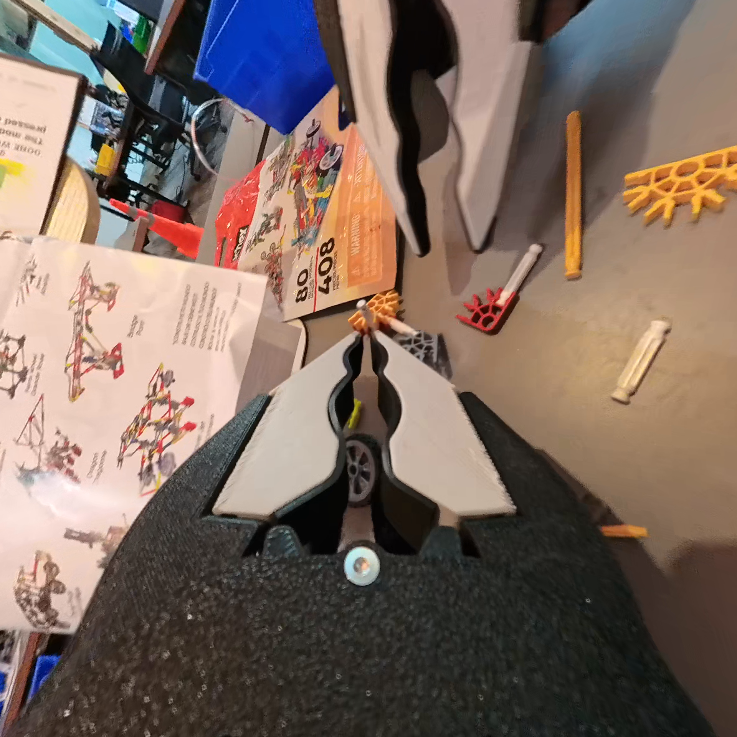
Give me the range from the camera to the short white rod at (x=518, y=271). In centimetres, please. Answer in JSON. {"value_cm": 16}
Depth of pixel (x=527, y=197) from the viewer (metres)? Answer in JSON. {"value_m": 0.17}
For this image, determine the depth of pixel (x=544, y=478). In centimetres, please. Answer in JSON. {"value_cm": 7}
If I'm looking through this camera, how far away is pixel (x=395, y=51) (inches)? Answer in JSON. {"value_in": 5}
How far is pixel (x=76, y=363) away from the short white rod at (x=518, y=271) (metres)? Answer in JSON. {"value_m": 0.21}
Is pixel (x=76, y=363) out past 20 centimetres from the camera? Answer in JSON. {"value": false}
